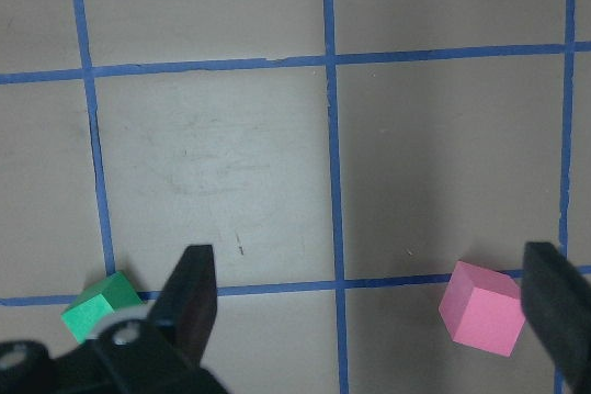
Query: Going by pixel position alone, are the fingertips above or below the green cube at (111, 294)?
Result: Above.
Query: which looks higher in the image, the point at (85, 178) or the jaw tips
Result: The point at (85, 178).
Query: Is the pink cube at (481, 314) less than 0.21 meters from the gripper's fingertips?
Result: No.
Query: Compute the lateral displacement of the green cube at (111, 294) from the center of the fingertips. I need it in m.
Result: left: 0.233
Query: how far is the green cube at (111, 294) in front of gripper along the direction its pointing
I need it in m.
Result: 0.303
